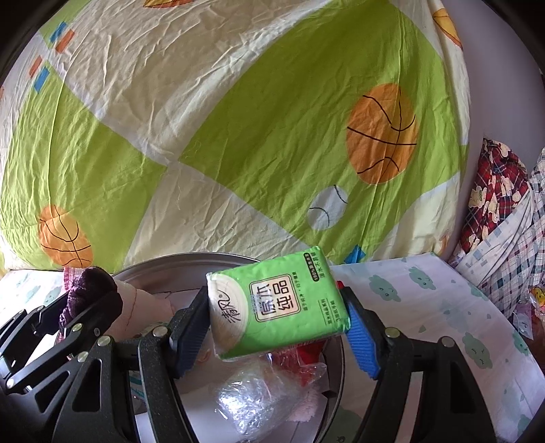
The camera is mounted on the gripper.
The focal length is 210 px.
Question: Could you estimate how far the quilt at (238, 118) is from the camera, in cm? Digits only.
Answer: 22.1

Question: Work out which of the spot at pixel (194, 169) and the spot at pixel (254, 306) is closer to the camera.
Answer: spot at pixel (254, 306)

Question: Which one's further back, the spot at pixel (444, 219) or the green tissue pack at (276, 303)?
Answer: spot at pixel (444, 219)

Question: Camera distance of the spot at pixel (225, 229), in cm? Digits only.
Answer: 30.0

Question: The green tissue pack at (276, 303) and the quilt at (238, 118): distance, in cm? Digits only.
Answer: 21.6

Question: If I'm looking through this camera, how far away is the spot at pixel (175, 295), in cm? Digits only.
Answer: 25.4

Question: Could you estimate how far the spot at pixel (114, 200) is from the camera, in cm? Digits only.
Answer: 22.5

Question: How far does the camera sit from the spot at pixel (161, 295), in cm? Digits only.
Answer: 24.4

